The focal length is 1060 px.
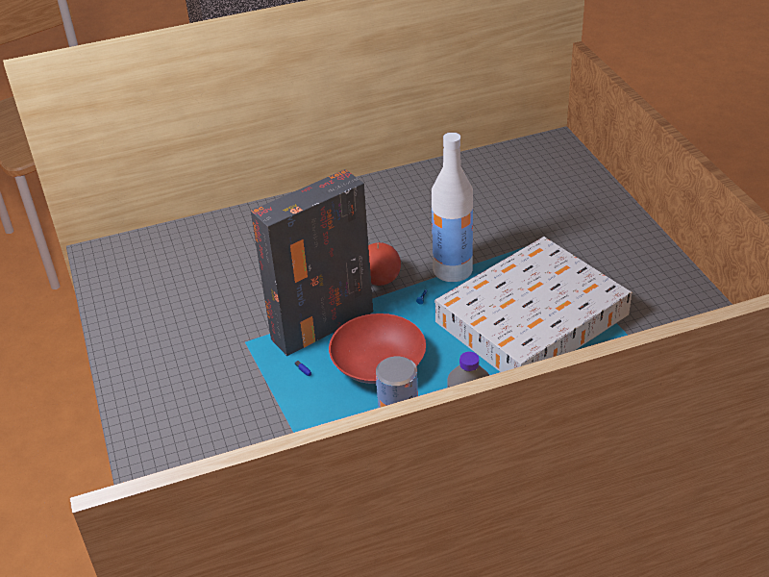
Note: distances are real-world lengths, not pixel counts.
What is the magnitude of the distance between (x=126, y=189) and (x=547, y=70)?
93.4cm

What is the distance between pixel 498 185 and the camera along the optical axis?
226.9 centimetres

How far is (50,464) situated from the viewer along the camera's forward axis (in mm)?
2824

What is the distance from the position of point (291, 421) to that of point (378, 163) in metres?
0.744

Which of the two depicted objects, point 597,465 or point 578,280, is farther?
point 578,280

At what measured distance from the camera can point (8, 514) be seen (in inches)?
106.44

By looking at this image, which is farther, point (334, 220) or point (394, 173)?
point (394, 173)

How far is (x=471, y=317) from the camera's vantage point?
1872 mm

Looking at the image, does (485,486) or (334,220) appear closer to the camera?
(485,486)

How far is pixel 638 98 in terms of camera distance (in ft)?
6.923

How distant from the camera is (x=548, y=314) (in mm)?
1868

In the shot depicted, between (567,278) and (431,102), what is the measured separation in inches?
21.69

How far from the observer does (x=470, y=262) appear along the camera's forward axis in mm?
2026

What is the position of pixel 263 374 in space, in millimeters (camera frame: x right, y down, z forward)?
(-212, 151, 1867)

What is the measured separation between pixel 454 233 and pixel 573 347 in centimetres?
30.3

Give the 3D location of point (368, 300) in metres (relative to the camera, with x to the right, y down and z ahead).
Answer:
(-0.029, 0.022, 1.952)

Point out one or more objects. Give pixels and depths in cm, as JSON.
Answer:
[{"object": "box", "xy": [313, 260], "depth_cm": 181.2}]

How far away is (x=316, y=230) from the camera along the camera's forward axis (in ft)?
5.838
